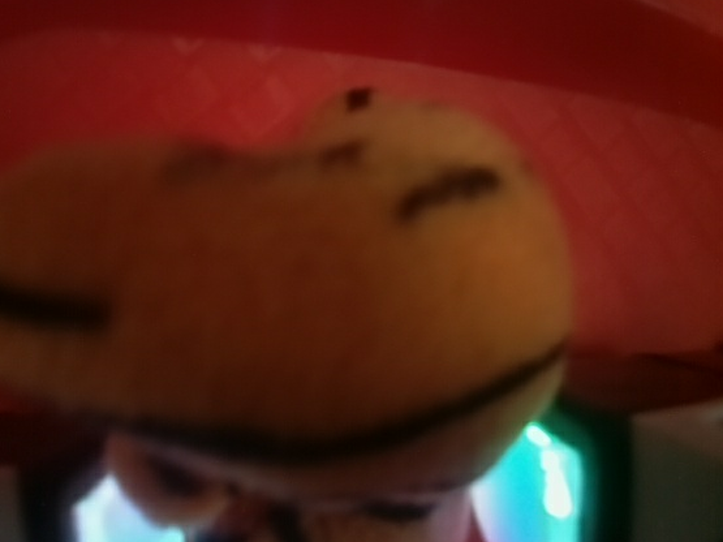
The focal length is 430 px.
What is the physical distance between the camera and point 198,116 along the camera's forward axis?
6.3cm

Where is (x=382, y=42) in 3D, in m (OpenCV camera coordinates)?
(0.003, -0.036, 0.067)

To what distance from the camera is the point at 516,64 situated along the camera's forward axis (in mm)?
71

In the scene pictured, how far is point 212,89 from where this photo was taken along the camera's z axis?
6.4 cm

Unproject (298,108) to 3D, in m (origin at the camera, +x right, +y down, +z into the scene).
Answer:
(-0.009, -0.025, 0.065)

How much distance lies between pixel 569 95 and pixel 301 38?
0.150ft

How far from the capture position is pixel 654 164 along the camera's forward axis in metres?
0.076

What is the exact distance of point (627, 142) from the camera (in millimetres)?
75

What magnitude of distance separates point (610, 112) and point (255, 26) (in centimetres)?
6.1

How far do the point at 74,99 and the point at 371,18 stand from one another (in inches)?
1.85

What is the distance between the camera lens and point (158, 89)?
0.205 ft

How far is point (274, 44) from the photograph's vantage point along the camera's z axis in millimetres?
65

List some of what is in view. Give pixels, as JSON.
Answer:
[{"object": "tiger", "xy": [269, 289]}]

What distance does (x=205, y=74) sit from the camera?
64 millimetres
